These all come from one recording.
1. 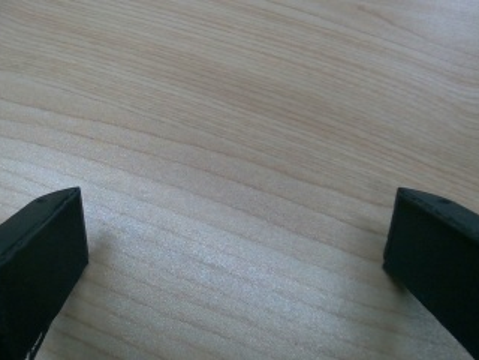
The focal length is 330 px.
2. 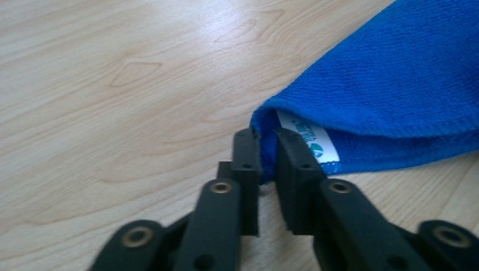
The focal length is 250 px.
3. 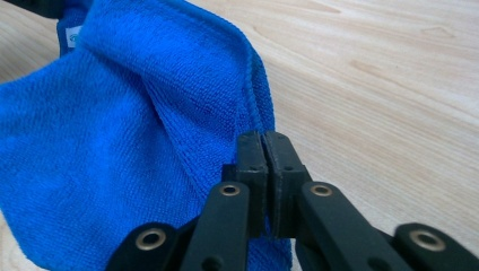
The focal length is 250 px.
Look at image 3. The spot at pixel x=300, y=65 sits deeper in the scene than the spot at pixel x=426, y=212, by 6.5 centimetres.
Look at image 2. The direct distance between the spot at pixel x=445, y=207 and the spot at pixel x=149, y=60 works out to 16.9 centimetres.
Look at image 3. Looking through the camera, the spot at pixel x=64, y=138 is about 15.9 centimetres away.
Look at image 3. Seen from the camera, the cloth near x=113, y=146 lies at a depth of 14.9 centimetres.
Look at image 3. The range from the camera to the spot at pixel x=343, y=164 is 13.9 centimetres.
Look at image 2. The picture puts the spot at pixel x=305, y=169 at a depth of 7.2 centimetres.
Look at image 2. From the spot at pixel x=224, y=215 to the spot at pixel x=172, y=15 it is 15.9 centimetres.
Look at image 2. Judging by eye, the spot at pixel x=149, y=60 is 14.7 centimetres from the camera.
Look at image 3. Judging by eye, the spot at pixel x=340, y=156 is 14.2 centimetres from the camera.
